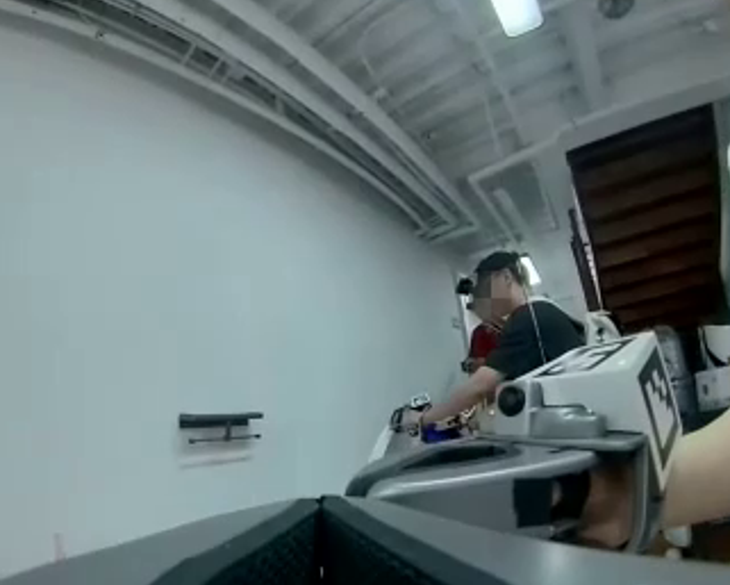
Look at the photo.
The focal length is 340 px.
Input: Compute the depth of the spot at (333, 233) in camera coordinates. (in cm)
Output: 204.5 centimeters
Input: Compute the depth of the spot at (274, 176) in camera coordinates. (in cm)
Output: 177.1 centimeters
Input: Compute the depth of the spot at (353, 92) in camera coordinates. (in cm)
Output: 167.9 centimeters
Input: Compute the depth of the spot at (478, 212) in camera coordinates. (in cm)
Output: 308.1 centimeters
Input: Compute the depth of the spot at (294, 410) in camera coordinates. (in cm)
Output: 140.2 centimeters
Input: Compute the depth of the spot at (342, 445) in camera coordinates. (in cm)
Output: 157.8 centimeters
